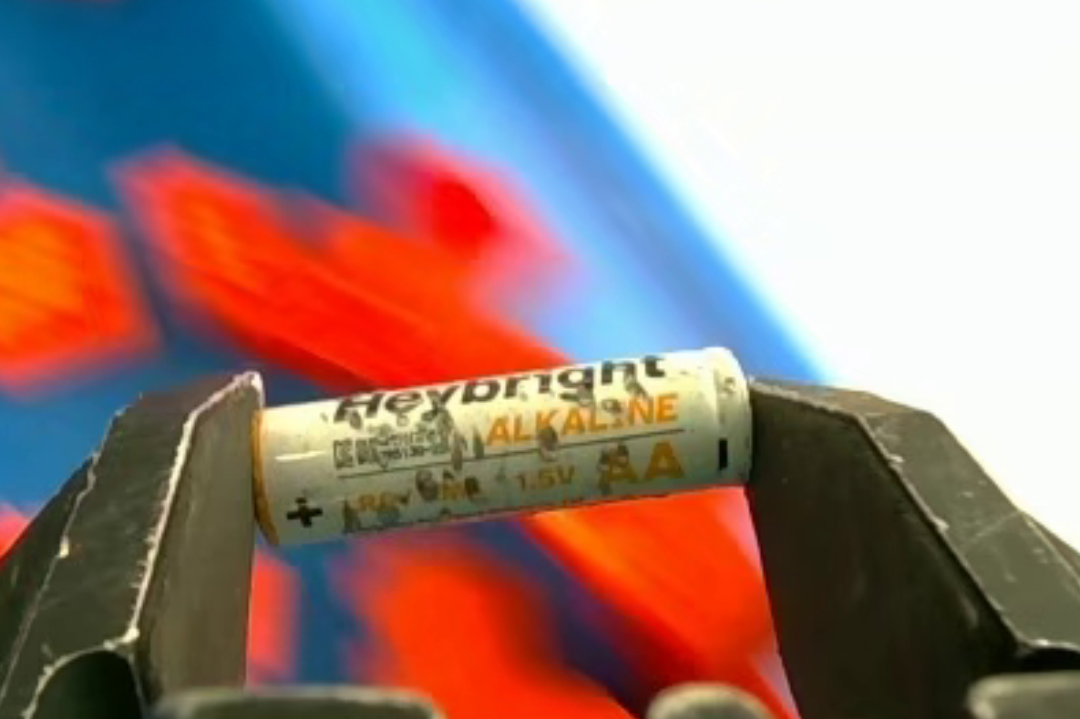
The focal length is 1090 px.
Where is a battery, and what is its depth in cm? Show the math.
Position in the image: (498, 446)
Edge pixels: (492, 375), (511, 511)
Apparent size = sqrt((511 - 492)^2 + (511 - 375)^2) = 137 px
True size: about 1.3 cm
Distance from the camera = focal length * true size / apparent size = 1090 * 1.3 / 137 = 10.3 cm
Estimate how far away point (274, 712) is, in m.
0.057
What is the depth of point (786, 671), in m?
0.097
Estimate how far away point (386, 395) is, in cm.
10.9
